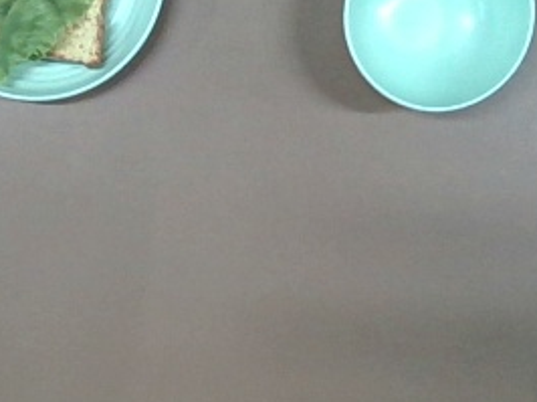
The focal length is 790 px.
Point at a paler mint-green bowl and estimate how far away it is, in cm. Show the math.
Position in the image: (437, 15)
Opposite edges: (344, 14), (533, 14)
Size in pixels = 533 - 344 = 189 px
Physical size ≈ 13.4 cm
Depth = focal length * physical size / size in pixels = 790 * 13.4 / 189 = 56.0 cm
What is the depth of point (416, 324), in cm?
63.5
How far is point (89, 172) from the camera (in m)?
0.626
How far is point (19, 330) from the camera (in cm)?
64.3
